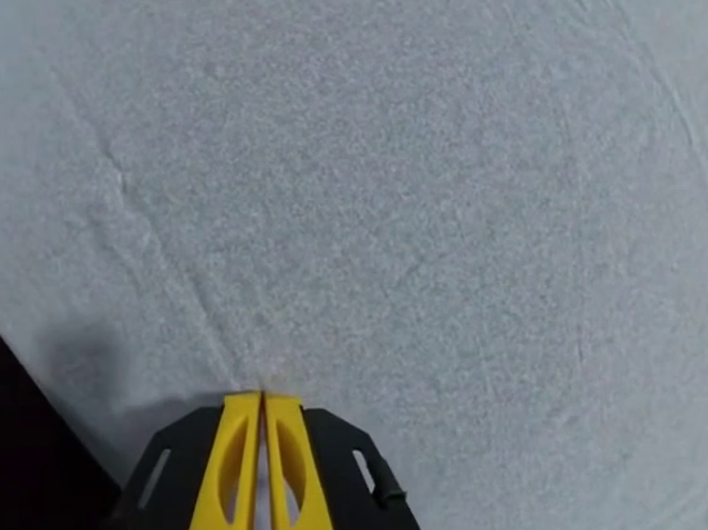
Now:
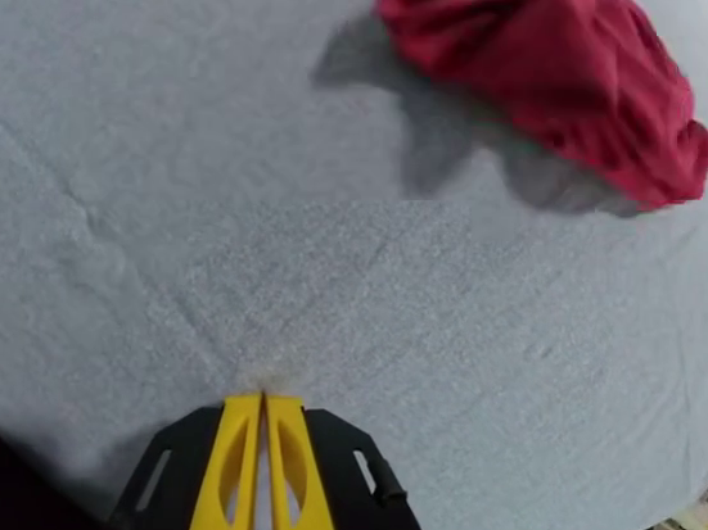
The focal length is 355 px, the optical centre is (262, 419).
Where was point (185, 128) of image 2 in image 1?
[229, 105]
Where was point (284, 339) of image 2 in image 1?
[291, 342]
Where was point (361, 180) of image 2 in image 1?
[407, 190]
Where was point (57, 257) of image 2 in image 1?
[89, 217]
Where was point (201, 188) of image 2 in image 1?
[234, 170]
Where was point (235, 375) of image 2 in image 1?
[238, 366]
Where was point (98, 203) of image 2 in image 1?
[133, 170]
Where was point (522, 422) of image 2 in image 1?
[523, 485]
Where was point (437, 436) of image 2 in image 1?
[429, 475]
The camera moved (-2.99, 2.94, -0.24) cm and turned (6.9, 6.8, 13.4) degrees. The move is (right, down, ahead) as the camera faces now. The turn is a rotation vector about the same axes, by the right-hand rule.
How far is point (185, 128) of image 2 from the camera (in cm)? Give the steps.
Match in image 1: (229, 105)
Lens distortion: too large to triangulate
Estimated depth ≈ 17.2 cm
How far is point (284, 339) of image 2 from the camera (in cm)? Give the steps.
Match in image 1: (291, 342)
Lens distortion: small
Without the rotation = (291, 342) rotated by (-6.9, -6.8, -13.4) degrees = (236, 386)
Parallax in x = 236 - 284 = -48 px
Pixels from centre = 236 - 262 = -26 px
Depth = (focal length × move right - pixels from centre × move ahead) / parallax = (355 × (-2.99) - (-26) × (-0.24)) / (-48) = (-1061.45 - 6.24) / (-48) = -1067.69 / (-48) = 22.2 cm
